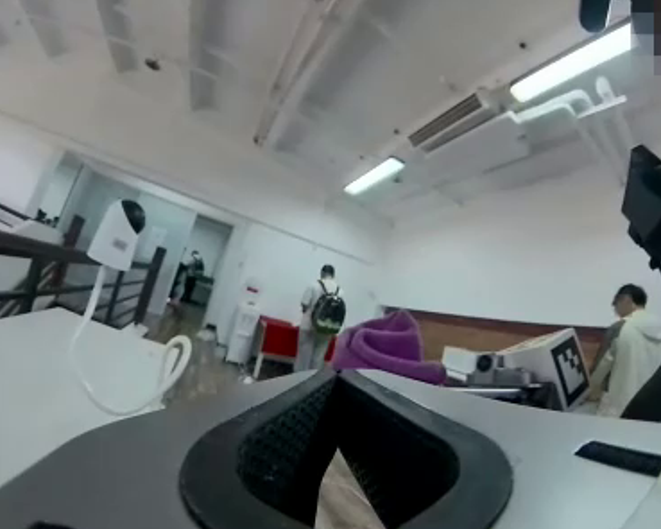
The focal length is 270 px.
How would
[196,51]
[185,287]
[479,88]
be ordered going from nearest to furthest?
[479,88]
[196,51]
[185,287]

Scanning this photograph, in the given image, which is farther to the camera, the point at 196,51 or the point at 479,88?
the point at 196,51

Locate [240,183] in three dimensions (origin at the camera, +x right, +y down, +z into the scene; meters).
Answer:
(-1.536, -1.361, 4.354)

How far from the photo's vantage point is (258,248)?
14.328 feet

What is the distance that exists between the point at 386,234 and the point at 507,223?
8.232 feet

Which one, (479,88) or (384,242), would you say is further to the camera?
(384,242)

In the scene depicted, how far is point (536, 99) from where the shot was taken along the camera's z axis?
66.31 inches

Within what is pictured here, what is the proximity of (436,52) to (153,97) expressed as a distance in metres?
4.574

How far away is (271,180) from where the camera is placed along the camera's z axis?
453.3 cm

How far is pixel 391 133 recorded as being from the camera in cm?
330.0

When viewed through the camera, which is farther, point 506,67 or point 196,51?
point 196,51

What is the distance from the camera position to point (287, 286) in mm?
4473

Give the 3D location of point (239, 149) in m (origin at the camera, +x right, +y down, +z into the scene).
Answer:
(-1.619, -1.999, 4.358)

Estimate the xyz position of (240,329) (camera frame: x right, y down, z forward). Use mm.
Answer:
(-1339, 984, 3950)

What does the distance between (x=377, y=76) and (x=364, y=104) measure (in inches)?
19.27

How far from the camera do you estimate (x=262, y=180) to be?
4480 mm

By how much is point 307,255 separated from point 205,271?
10.150 feet

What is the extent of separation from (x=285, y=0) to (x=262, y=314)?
13.578 feet

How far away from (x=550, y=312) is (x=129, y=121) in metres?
6.557

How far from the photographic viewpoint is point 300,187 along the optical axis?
4705mm

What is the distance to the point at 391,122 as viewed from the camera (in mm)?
3118

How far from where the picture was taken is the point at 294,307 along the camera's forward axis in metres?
4.480

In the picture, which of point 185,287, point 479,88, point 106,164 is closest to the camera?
point 479,88
